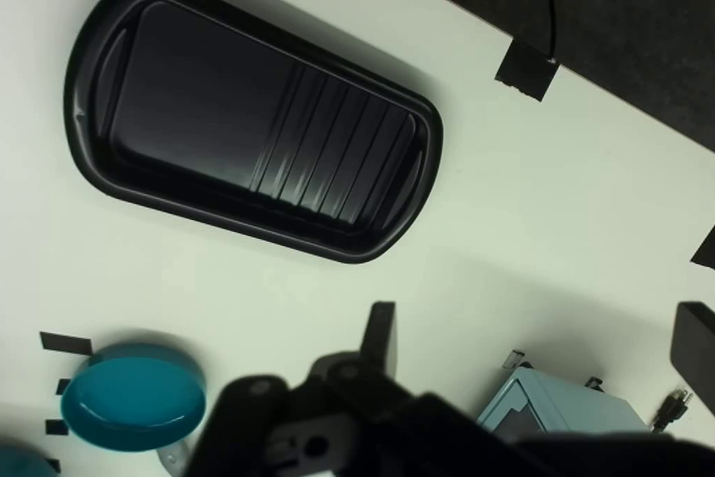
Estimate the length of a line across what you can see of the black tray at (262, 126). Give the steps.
Actual size ~ 15.2 cm
Edges: (221, 227), (278, 28)
Apparent size = sqrt((278 - 221)**2 + (227 - 28)**2) = 207 px
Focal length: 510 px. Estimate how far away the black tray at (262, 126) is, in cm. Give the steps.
Distance = focal length * actual size / apparent size = 510 * 15.2 / 207 = 37.4 cm
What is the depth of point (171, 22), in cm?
34.6
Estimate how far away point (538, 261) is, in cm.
53.8
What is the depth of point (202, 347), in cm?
47.8
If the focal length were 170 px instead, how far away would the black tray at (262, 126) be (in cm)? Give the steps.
Distance = focal length * actual size / apparent size = 170 * 15.2 / 207 = 12.5 cm
